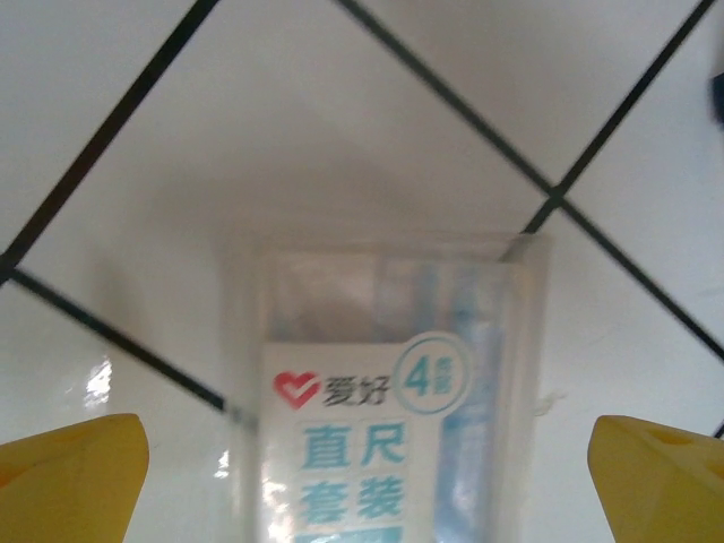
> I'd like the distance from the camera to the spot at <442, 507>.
That's 134 millimeters.
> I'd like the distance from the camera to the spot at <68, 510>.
That's 70 millimeters.
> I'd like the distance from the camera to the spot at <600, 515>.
That's 145 millimeters.
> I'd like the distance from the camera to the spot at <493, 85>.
That's 118 millimeters.
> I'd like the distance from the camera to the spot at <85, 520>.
That's 75 millimeters.
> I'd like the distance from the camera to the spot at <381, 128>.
That's 115 millimeters.
